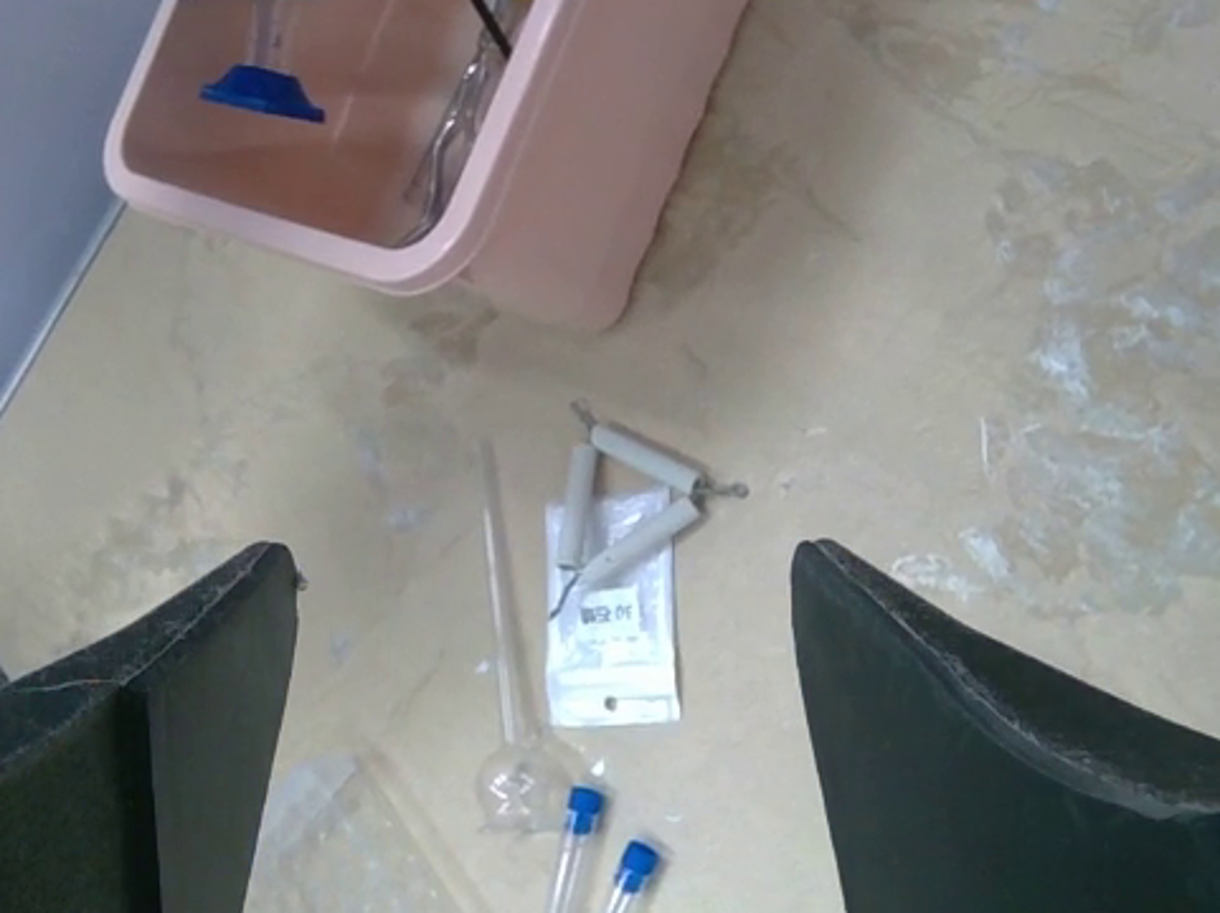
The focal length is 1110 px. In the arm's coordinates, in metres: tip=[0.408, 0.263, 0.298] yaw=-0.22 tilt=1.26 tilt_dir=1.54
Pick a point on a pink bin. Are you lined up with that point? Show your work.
Pink bin: at (290, 186)
Where the gripper would land if lowered vertically: (967, 699)
Offset right in the picture ~ -0.274 m
Offset up in the picture ~ 0.251 m
Picture right, in the arm's axes = (cos(yaw), sin(yaw)) = (cos(-0.22), sin(-0.22)) = (0.976, -0.218)
Picture up, in the arm's axes = (-sin(yaw), cos(yaw)) = (0.218, 0.976)
Move = offset right * picture right + offset up * picture up = -0.274 * (0.976, -0.218) + 0.251 * (0.218, 0.976) = (-0.213, 0.305) m
New position = tip + move = (0.408, 0.263) + (-0.213, 0.305) = (0.195, 0.568) m
Length of the move = sqrt((-0.213)**2 + 0.305**2) = 0.372 m
Lined up (within 0.02 m)? 0.372 >= 0.02, so no
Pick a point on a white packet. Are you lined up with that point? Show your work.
White packet: at (610, 632)
Where the gripper would land if lowered vertically: (967, 699)
Offset right in the picture ~ -0.137 m
Offset up in the picture ~ 0.033 m
Picture right, in the arm's axes = (cos(yaw), sin(yaw)) = (cos(-0.22), sin(-0.22)) = (0.976, -0.218)
Picture up, in the arm's axes = (-sin(yaw), cos(yaw)) = (0.218, 0.976)
Move = offset right * picture right + offset up * picture up = -0.137 * (0.976, -0.218) + 0.033 * (0.218, 0.976) = (-0.127, 0.062) m
New position = tip + move = (0.408, 0.263) + (-0.127, 0.062) = (0.281, 0.325) m
Length of the move = sqrt((-0.127)**2 + 0.062**2) = 0.141 m
Lined up (within 0.02 m)? 0.141 >= 0.02, so no
